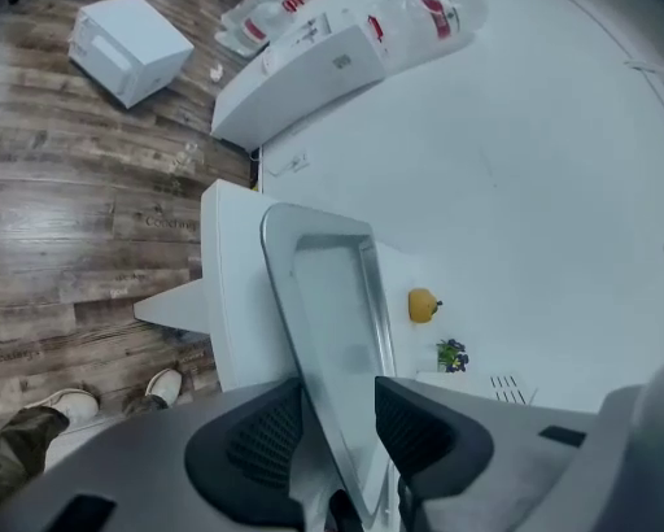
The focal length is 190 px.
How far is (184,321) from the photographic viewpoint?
17.3cm

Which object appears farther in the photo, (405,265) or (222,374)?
(405,265)

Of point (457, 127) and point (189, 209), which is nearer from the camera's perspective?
point (457, 127)

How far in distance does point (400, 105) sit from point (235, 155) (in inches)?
33.24

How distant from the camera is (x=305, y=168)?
2.727 ft

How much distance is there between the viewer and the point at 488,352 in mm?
453

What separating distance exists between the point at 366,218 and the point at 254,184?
69.2 centimetres

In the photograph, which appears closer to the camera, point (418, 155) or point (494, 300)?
point (494, 300)

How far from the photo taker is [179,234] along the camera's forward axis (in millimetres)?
687

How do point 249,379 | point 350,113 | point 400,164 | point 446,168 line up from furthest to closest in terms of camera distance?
point 350,113, point 400,164, point 446,168, point 249,379

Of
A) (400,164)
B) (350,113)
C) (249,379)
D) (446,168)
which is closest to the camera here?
(249,379)

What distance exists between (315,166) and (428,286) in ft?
2.15

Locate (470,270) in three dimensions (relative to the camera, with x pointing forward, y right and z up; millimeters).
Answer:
(501, 406, -7)

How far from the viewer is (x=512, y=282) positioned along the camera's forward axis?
0.43m

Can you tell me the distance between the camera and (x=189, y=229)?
726mm

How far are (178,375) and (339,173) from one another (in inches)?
39.00

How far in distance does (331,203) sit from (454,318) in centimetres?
60.1

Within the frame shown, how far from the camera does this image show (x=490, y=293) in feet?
1.53

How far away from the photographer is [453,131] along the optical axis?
20.53 inches

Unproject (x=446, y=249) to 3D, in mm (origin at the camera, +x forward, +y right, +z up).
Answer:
(539, 346, 54)

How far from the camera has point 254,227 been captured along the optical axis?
0.389 ft

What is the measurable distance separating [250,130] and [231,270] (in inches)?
42.89

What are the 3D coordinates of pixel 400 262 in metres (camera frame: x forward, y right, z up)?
(0.461, 0.165, 0.009)
